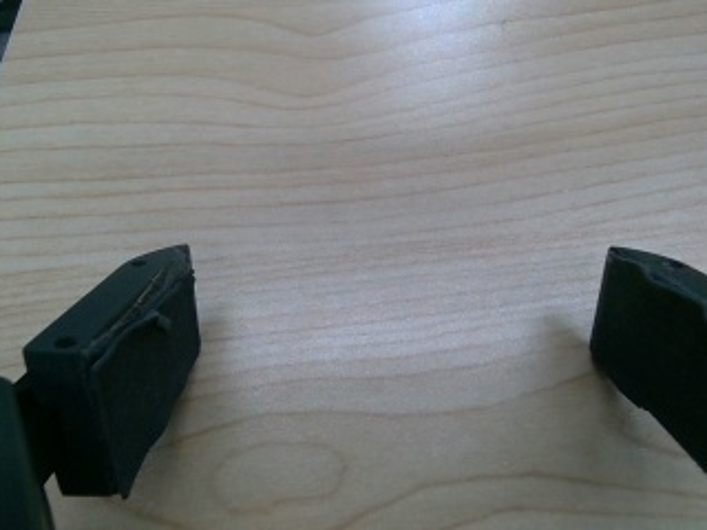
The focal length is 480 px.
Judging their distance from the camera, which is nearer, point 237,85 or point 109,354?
point 109,354

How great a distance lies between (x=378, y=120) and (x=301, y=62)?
0.099ft

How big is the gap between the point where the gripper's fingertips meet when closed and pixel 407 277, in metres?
0.006

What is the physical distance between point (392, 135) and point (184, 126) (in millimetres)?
55

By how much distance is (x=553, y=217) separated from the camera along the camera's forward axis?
11.4 centimetres

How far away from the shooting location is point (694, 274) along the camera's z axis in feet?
0.245

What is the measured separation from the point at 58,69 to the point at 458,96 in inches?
4.46

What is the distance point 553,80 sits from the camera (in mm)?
134

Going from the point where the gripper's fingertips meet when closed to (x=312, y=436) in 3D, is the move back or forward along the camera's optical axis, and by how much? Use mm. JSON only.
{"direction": "back", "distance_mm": 19}

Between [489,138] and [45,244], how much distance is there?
4.39 inches

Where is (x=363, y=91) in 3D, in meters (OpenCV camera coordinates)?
(0.003, -0.048, 0.131)

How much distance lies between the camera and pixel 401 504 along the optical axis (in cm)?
8.7

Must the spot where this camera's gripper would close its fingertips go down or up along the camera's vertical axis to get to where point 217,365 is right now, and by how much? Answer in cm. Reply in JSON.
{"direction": "down", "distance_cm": 1.9}

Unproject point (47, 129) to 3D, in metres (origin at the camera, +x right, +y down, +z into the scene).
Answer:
(-0.081, -0.036, 0.125)

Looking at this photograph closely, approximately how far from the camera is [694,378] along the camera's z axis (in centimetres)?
6.8

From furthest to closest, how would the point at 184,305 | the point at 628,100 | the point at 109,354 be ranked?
the point at 628,100, the point at 184,305, the point at 109,354

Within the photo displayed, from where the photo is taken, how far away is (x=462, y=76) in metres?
0.134

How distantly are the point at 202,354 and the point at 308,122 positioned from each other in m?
0.065

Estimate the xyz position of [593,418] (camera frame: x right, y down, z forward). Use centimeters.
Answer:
(4.7, 3.0, 9.4)

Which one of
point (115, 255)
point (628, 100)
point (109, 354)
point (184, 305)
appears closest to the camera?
point (109, 354)

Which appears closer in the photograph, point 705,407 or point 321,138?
point 705,407

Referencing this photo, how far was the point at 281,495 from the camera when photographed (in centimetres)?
8.8

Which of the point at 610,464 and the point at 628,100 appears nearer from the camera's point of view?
the point at 610,464

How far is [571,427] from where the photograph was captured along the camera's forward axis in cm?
9.3

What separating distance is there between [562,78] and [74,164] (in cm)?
13.3

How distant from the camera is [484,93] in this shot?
0.431 feet

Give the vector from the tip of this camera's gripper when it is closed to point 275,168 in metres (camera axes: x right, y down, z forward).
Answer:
(-0.028, -0.026, 0.008)
